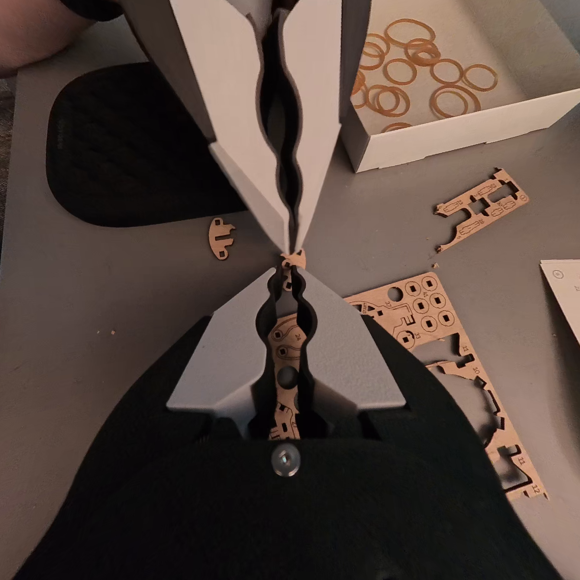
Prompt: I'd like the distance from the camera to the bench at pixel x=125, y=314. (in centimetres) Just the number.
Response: 15.4

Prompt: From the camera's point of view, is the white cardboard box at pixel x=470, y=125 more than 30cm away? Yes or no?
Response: No

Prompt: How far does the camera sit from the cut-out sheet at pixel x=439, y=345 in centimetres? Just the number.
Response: 15.4

